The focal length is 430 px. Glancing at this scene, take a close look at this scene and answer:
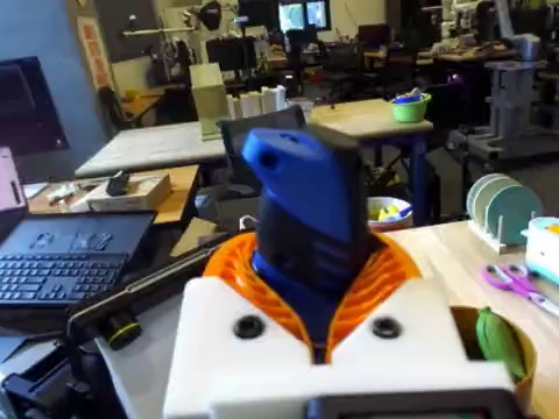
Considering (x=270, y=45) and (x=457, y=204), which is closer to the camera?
(x=457, y=204)

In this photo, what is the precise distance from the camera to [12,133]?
1.620 meters

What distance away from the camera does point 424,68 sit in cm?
419.0

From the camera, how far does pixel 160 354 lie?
27.7cm

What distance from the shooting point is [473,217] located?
85.8 centimetres

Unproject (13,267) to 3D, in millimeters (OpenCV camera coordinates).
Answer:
(-532, 115, 902)

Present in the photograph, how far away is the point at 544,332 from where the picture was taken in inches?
23.07

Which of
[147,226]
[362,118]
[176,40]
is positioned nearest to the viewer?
[147,226]

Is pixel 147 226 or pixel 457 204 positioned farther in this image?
pixel 457 204

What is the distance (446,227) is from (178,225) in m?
0.726

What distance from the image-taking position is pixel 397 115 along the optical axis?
6.810 feet

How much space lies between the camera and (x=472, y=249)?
79.1cm

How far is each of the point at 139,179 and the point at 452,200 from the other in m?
1.960

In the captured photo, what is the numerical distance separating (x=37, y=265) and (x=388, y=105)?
203.3 centimetres

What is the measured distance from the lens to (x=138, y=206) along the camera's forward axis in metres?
1.389

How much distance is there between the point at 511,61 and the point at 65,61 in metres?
3.241

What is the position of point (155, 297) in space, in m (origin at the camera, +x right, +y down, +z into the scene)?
(-0.084, 0.060, 0.299)

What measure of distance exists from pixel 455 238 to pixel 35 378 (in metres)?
0.730

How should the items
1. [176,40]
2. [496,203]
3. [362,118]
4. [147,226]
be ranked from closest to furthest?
1. [496,203]
2. [147,226]
3. [362,118]
4. [176,40]

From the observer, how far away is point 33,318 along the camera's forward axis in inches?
31.37

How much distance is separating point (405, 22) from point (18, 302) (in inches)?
198.93

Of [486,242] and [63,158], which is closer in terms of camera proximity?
[486,242]

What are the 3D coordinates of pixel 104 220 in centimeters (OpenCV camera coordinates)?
(-41.6, 2.6, 105.6)
